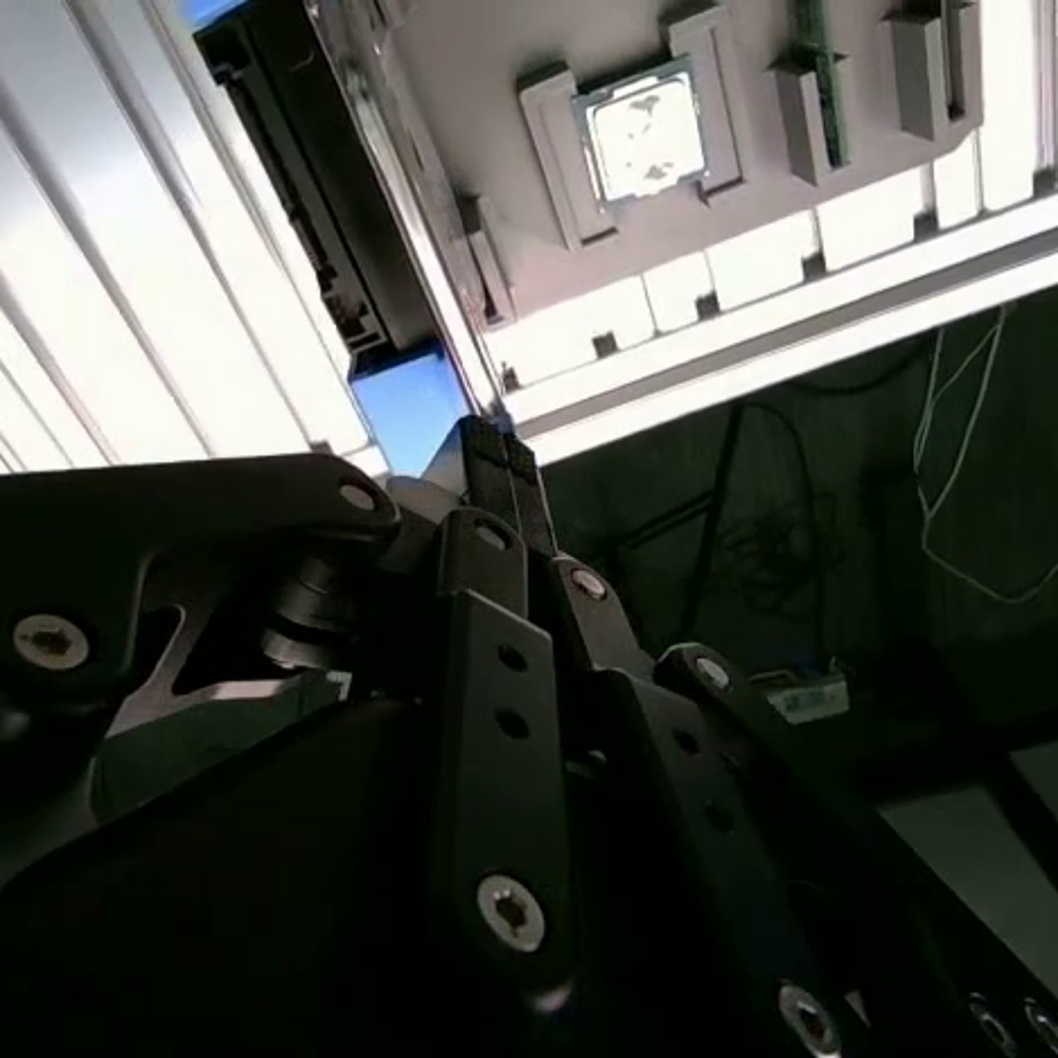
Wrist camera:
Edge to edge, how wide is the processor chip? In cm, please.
The processor chip measures 3.6 cm across.

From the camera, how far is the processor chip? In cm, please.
In camera coordinates, the processor chip has a depth of 27.9 cm.

